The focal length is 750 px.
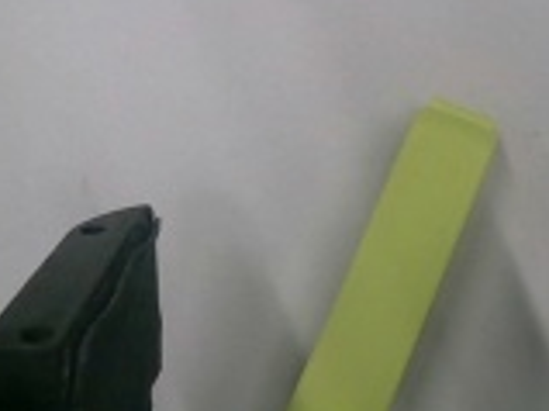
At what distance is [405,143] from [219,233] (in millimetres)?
34

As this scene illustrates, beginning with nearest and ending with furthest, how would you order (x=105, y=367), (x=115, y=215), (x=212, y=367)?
(x=105, y=367)
(x=115, y=215)
(x=212, y=367)

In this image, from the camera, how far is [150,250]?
3.59 inches

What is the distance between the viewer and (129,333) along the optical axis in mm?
81

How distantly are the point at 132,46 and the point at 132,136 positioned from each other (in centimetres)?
1.6

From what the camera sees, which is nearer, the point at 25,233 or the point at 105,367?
the point at 105,367

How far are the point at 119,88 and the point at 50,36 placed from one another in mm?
17

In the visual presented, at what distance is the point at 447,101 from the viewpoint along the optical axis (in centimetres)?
12.3

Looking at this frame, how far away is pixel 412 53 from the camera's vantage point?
12.6 centimetres

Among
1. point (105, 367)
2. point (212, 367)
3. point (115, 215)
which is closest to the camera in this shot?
point (105, 367)

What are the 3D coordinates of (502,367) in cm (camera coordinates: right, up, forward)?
(3.5, -2.5, 11.4)

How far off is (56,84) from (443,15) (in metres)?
0.068

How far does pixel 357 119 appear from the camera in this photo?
125 mm

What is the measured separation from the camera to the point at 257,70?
12.9 cm

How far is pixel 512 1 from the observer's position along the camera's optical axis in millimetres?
126

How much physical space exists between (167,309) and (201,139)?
2.9 cm

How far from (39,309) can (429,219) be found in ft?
0.193

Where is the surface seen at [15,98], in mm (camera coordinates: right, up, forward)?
(-45, 19, 133)

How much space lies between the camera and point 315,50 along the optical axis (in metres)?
0.128

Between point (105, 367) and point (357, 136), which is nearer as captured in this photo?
point (105, 367)

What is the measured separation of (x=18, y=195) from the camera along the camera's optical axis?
130 mm

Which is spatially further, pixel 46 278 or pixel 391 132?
pixel 391 132

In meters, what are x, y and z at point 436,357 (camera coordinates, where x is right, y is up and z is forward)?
(0.025, -0.024, 0.116)
